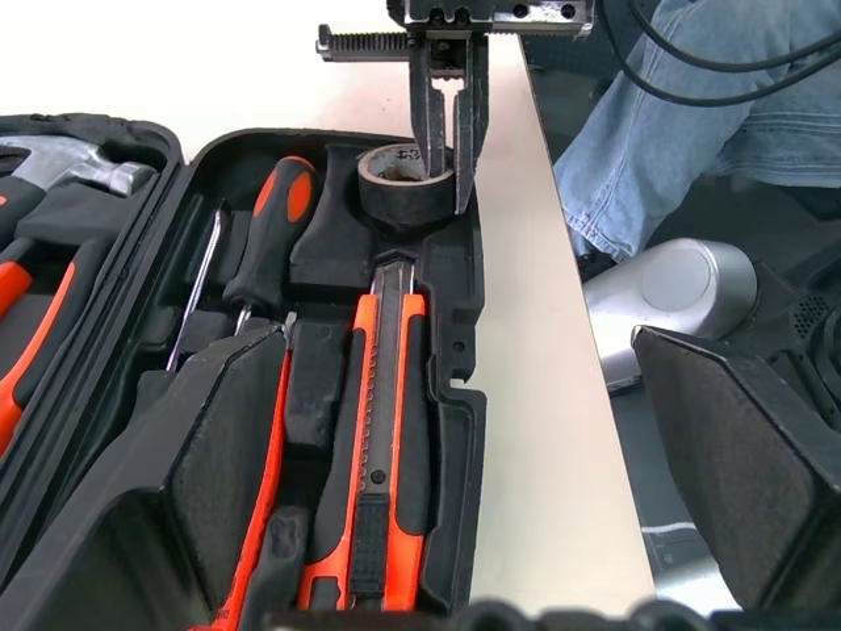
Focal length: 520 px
What 3D move in camera directions (left/right, up/down, forward/back) takes the tape roll at column 410, row 203 to the position of the black-and-orange screwdriver at column 369, row 526? -> Left by 12 mm, then down by 120 mm, then back by 62 mm.
Is the width of the tape roll at column 410, row 203 over 100 mm? True or false? -> False.
